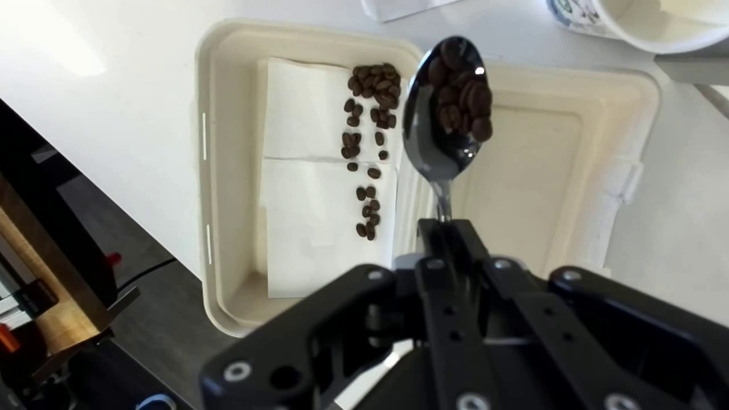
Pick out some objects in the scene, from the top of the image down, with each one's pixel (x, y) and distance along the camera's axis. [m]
1. white paper cup: [642, 24], 0.210 m
2. brown coffee bean: [450, 49], 0.153 m
3. brown coffee bean: [437, 70], 0.155 m
4. brown coffee bean: [482, 127], 0.159 m

